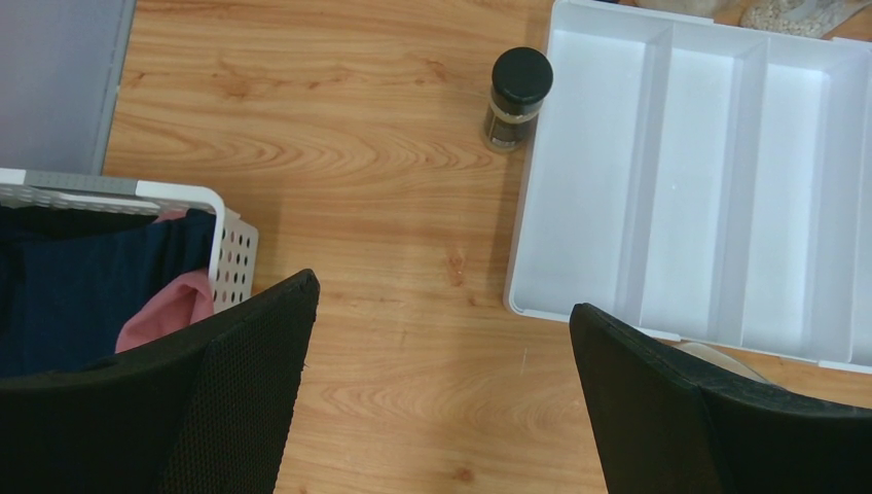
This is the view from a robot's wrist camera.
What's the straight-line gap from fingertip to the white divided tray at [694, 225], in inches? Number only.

12.7

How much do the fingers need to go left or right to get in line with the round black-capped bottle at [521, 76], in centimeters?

right: 4.9

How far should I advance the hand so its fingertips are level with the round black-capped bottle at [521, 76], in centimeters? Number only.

19.7

